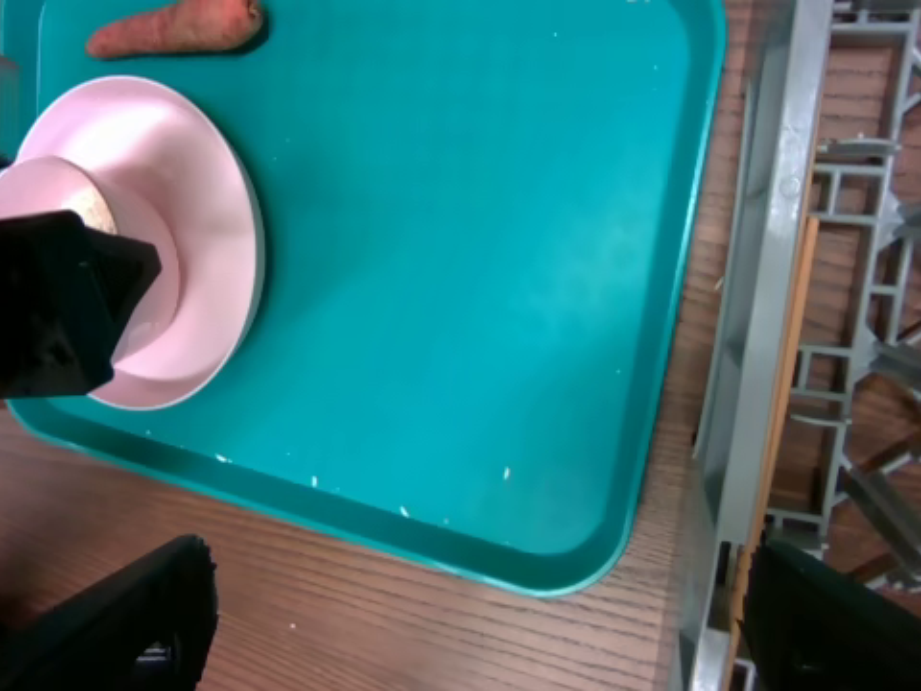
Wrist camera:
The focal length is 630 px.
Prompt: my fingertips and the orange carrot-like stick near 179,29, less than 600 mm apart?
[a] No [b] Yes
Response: [b]

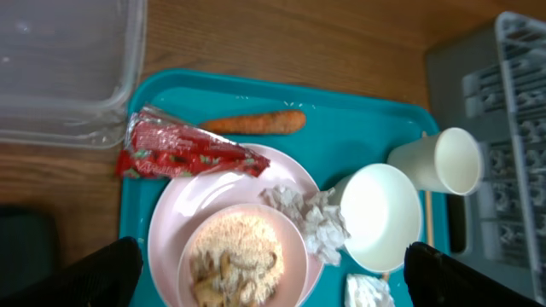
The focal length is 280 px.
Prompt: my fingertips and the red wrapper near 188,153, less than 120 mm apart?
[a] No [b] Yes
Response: [a]

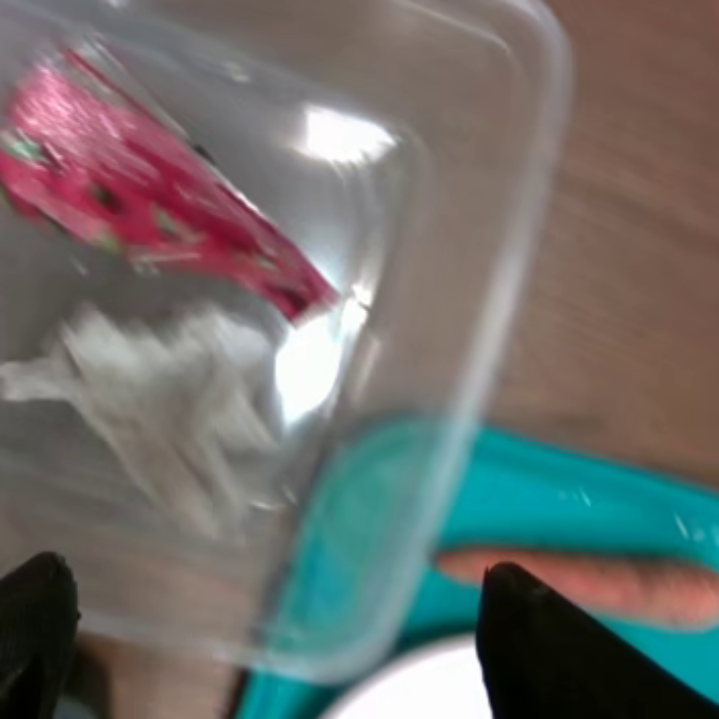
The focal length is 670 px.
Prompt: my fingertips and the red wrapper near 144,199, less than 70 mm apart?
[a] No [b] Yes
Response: [a]

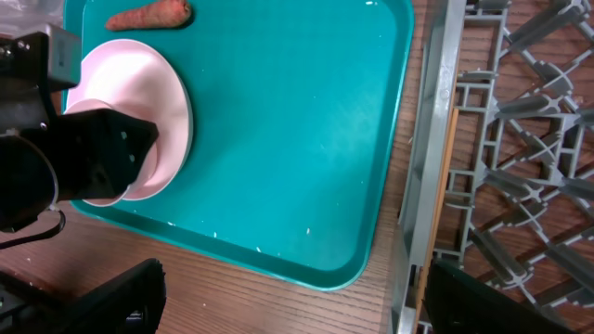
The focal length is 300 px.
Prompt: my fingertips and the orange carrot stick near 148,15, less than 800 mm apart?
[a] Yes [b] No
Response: [a]

